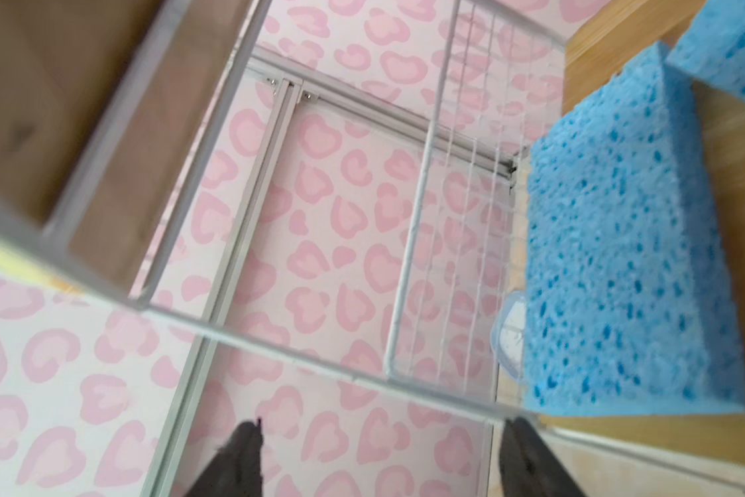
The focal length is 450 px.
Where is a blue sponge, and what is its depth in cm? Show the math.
Position in the image: (631, 342)
Endpoints: (627, 65), (637, 414)
Apparent span = √((637 - 627)² + (414 - 65)²) = 349 px
Real span ≈ 12.0 cm
Distance = focal length × real span / apparent span = 450 × 12.0 / 349 = 15.5 cm
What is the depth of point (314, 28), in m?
0.627
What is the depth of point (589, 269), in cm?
16.7
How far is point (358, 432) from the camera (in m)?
0.621
